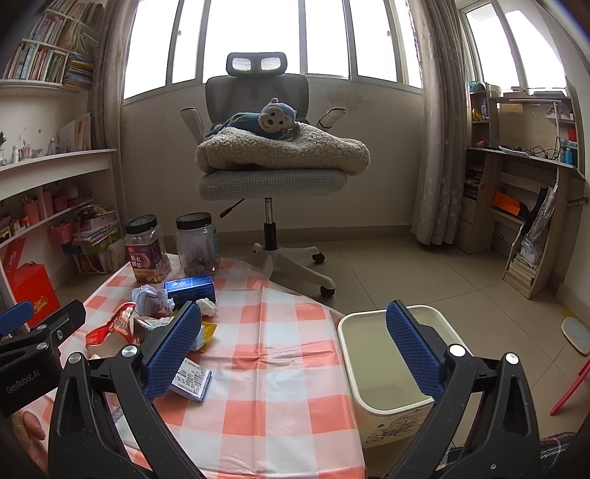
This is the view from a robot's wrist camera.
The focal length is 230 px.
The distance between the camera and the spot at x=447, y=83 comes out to 88.9 cm.
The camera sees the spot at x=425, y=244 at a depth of 128.0 cm.
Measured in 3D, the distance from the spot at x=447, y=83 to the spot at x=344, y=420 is 161.4 cm.
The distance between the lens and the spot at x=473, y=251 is 121.8 cm.
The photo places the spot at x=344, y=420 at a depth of 21.4 cm.
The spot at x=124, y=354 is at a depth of 5.8 cm.
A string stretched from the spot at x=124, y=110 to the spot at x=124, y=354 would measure 172.6 cm.
